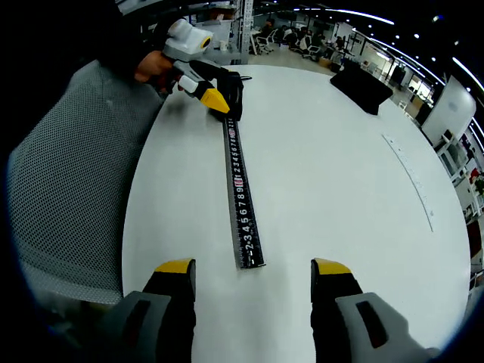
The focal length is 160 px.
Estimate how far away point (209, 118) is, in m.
0.288
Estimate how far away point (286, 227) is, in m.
0.183
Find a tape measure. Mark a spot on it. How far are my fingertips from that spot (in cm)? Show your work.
Where the fingertips would meet: at (253, 259), depth ≈ 12.5 cm
Tape measure: at (247, 247), depth ≈ 15.4 cm
Forward = object depth - fingertip depth = 15.4 - 12.5 = 2.9 cm
Right of the fingertips ≈ -0.5 cm
Down from the fingertips ≈ 0.1 cm
Total distance = sqrt(forward^2 + right^2 + down^2) = sqrt(2.9^2 + (-0.5)^2 + 0.1^2) = 2.9 cm
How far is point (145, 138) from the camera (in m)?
0.279
